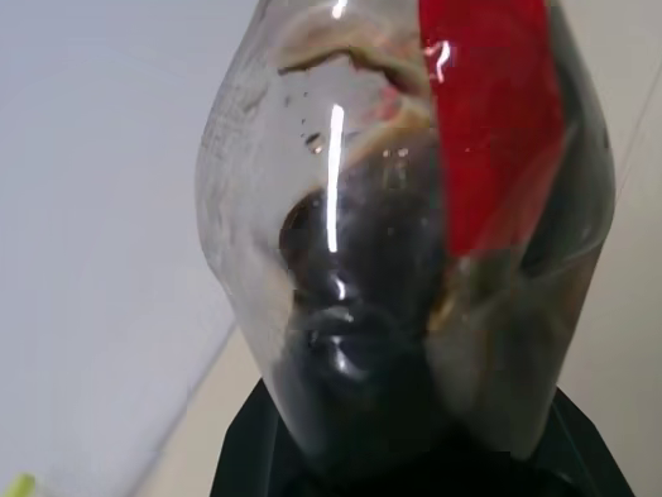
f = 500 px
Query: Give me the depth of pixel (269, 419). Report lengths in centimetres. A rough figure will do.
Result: 7 centimetres
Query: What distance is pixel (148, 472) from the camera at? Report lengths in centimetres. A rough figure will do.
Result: 56 centimetres
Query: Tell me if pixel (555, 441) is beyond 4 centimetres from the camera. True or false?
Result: true
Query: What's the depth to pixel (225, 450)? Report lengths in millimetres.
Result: 65 millimetres
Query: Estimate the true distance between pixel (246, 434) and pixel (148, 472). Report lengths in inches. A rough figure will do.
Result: 23 inches
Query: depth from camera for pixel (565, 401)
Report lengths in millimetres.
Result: 74 millimetres
